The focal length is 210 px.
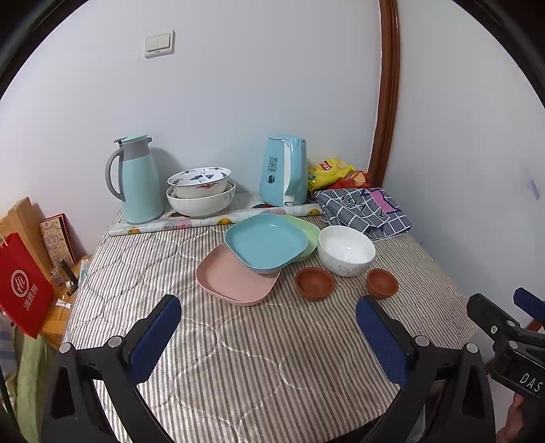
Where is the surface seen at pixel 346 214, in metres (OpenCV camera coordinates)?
(0.190, -0.055, 0.492)

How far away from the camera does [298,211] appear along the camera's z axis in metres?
0.558

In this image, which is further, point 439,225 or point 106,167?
point 439,225

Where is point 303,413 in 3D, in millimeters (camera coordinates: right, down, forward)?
(44, 225, 194)

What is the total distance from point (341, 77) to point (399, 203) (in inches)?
20.47

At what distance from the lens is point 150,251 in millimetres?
425

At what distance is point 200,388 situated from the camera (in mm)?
214

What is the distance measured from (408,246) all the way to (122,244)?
77.0 centimetres

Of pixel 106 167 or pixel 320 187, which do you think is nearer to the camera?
pixel 106 167

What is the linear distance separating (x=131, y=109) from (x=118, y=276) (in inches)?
18.88

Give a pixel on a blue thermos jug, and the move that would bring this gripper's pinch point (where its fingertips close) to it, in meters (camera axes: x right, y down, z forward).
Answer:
(138,179), offset (-0.335, -0.182, 0.316)

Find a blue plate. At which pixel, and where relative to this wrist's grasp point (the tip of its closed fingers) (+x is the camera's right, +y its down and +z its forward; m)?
(266, 243), offset (-0.006, -0.022, 0.285)

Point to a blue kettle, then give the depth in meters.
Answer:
(284, 170), 0.535 meters

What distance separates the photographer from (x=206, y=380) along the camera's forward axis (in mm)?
225

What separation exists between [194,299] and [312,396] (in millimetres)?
247

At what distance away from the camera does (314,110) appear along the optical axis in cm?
59.9

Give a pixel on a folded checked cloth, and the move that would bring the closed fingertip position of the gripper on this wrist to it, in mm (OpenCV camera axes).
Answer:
(364, 211), offset (272, -106, 418)

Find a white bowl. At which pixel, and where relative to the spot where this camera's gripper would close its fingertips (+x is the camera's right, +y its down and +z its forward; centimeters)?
(346, 249), offset (16.8, -0.6, 30.4)

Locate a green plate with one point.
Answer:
(307,229)

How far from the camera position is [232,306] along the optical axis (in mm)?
334

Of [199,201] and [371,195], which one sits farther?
[371,195]

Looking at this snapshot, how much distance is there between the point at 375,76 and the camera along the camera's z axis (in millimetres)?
549

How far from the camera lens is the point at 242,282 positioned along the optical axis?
14.65 inches
